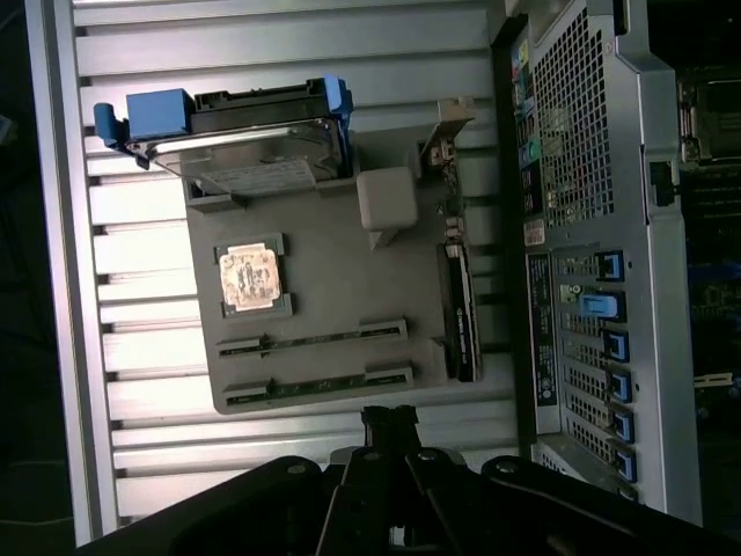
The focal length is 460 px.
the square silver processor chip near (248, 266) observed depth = 34.7 centimetres
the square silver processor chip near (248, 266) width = 4.3 centimetres
